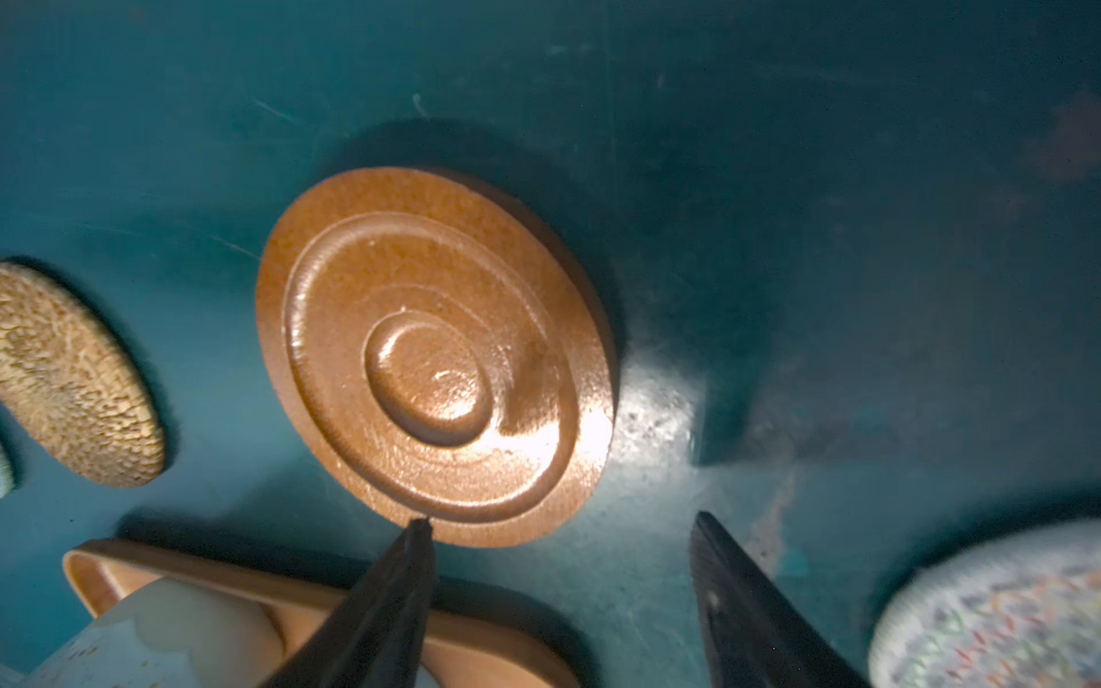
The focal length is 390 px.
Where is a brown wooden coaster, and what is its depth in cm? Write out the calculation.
Location: (433, 337)
Endpoints: (282, 216), (589, 495)
Apparent span = sqrt((589 - 282)^2 + (495 - 216)^2) = 415 px
Real span ≈ 10.9 cm
Depth = focal length * real span / apparent span = 390 * 10.9 / 415 = 10.2 cm
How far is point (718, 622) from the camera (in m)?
0.081
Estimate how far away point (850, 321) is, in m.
0.084
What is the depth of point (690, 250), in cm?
8.8
